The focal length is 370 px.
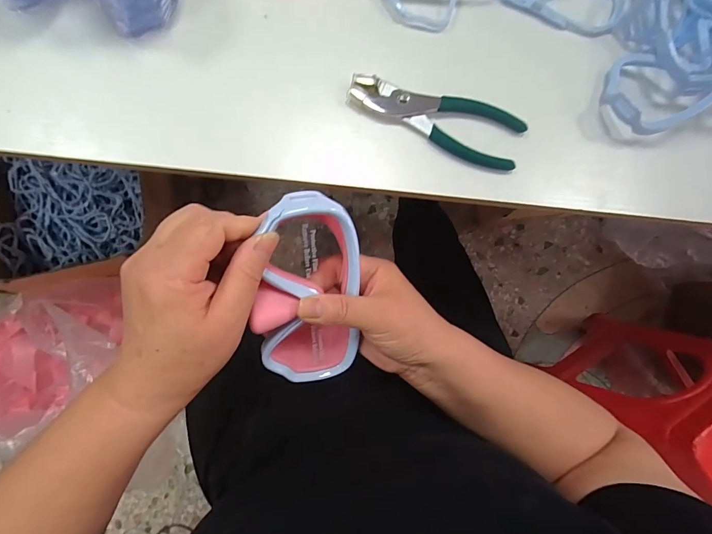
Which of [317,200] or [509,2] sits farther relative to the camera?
[509,2]

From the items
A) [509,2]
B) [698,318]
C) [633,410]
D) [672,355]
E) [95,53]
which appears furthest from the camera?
[698,318]

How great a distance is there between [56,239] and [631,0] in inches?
43.09

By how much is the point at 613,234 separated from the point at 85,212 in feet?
4.710

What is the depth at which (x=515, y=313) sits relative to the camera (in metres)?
1.131

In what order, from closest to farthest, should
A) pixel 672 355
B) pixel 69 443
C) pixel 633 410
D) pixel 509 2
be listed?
pixel 69 443
pixel 509 2
pixel 633 410
pixel 672 355

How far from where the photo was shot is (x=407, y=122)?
0.312m

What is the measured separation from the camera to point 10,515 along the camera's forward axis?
211 mm

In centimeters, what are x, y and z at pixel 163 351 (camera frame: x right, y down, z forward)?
(-10.3, 4.5, 20.0)

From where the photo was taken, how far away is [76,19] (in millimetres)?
300

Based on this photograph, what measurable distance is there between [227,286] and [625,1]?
1.421ft

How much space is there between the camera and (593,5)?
0.351 metres

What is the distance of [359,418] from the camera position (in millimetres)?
353

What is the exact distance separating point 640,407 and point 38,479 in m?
0.985

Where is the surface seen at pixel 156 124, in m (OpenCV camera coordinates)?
(-0.165, -0.118, 0.309)

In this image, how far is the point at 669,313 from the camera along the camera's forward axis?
4.112 ft

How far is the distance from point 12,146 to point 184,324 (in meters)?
0.220

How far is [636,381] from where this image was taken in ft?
3.775

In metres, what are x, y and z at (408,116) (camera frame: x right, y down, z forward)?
(0.044, -0.126, 0.312)

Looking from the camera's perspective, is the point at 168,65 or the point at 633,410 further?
the point at 633,410

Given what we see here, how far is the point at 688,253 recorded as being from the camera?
3.568ft

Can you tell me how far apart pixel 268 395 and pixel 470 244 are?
86.1cm
